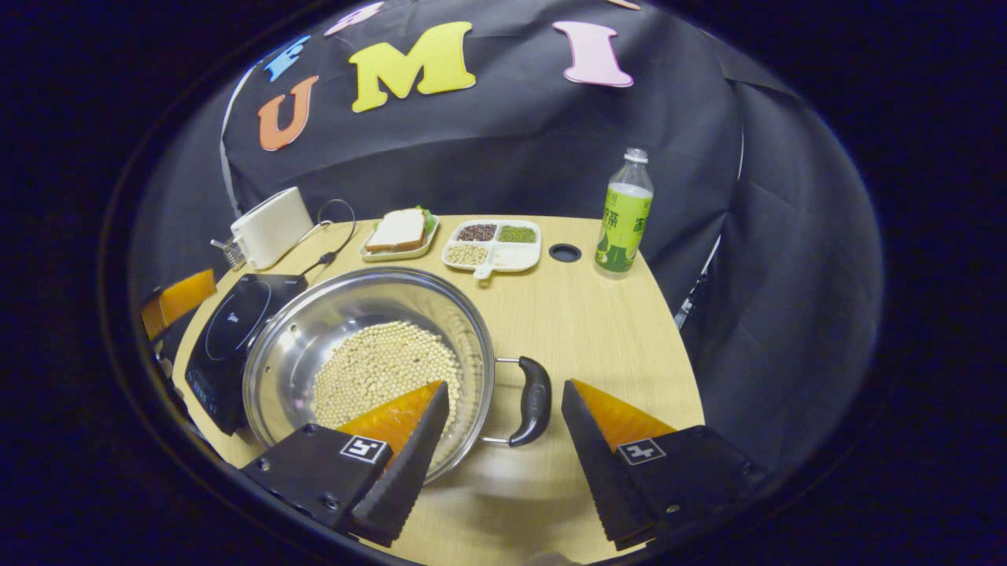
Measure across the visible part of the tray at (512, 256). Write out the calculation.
Physical size ≈ 17.0 cm
Edge pixels: (443, 248), (540, 248)
Apparent size = 540 - 443 = 97 px
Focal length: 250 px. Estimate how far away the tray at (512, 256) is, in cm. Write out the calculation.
Distance = focal length · physical size / apparent size = 250 · 17.0 / 97 = 43.8 cm
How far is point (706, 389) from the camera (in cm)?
57.8
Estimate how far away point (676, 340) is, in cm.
27.2
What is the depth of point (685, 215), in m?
0.578
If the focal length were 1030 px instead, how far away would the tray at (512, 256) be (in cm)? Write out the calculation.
Distance = focal length · physical size / apparent size = 1030 · 17.0 / 97 = 180.5 cm
